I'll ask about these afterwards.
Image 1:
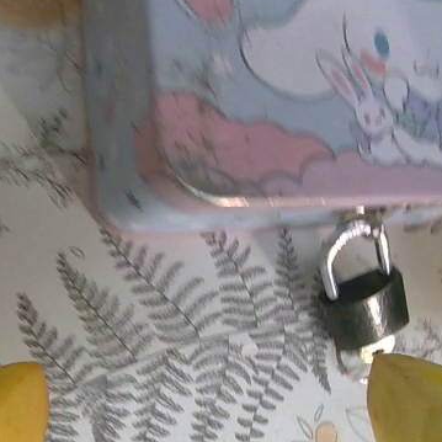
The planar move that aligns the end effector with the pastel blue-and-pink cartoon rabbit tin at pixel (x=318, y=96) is 29 millimeters to the right and 44 millimeters up.
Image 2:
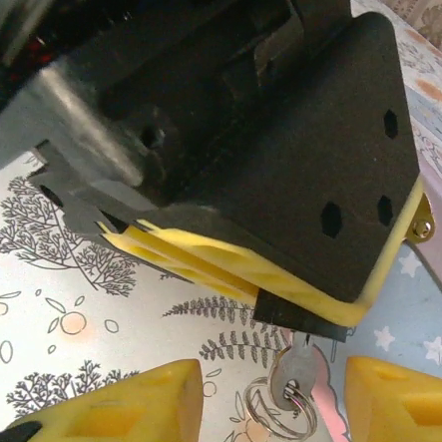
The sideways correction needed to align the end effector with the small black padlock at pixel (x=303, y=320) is 7 millimeters to the right.
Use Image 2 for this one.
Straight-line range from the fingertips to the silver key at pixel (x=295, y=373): 18 millimeters.
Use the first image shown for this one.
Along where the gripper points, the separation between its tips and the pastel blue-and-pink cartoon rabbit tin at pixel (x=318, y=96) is 54 millimeters.
